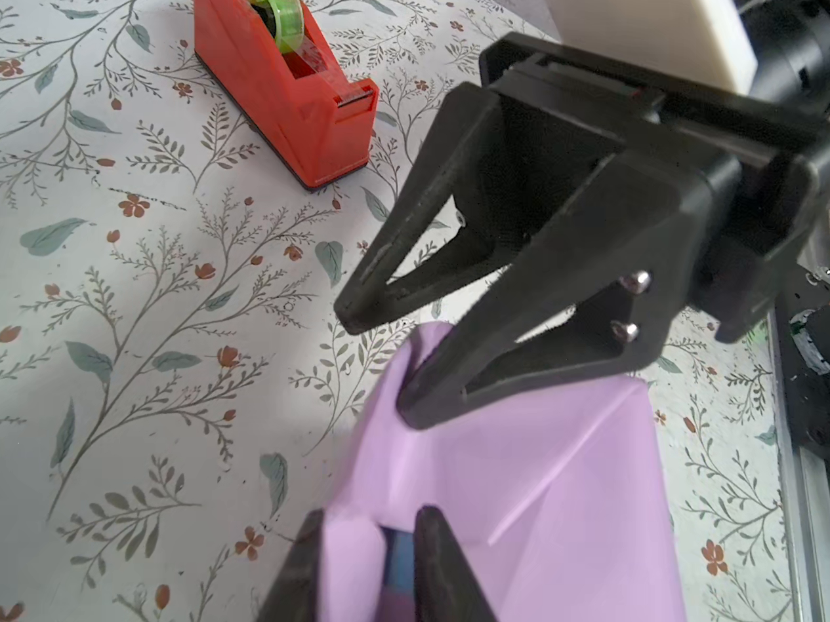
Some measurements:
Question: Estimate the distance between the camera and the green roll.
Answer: 289 millimeters.

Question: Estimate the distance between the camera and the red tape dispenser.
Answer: 288 millimeters.

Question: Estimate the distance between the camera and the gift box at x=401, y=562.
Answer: 87 millimeters.

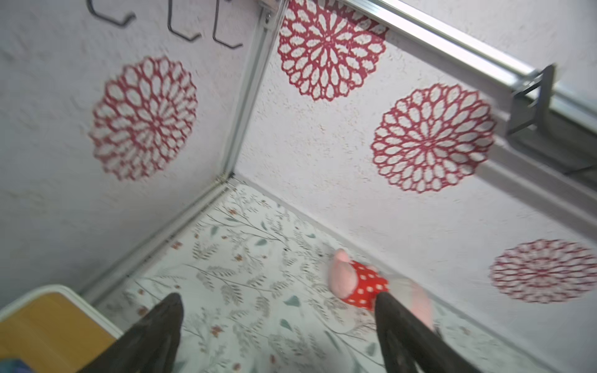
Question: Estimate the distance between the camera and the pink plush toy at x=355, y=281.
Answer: 352 millimeters.

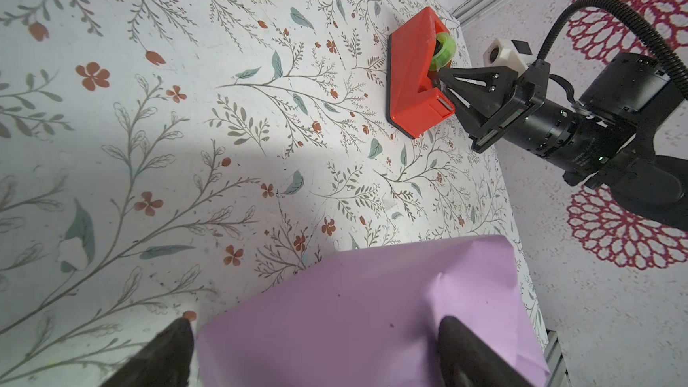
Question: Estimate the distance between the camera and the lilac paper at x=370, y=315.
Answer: 100 millimeters.

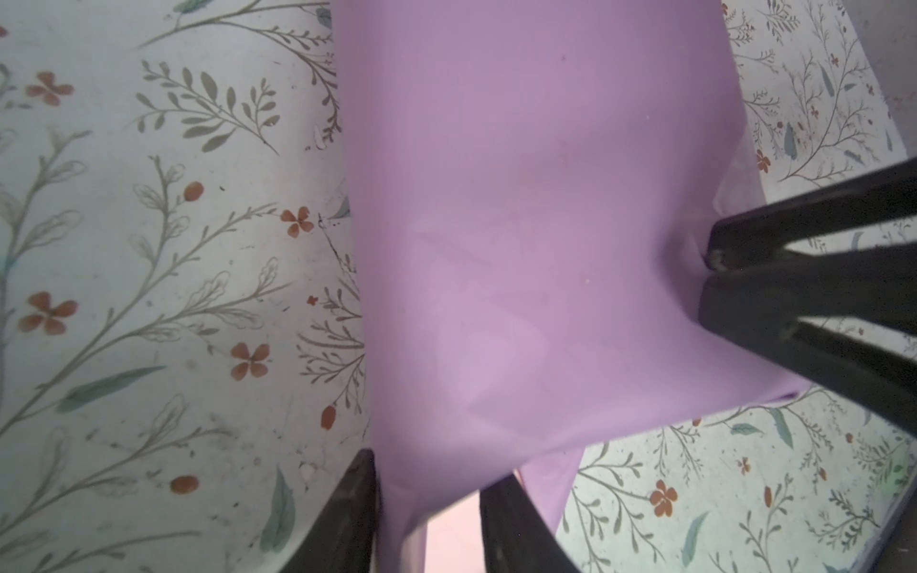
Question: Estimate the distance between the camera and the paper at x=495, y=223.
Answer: 73 millimeters.

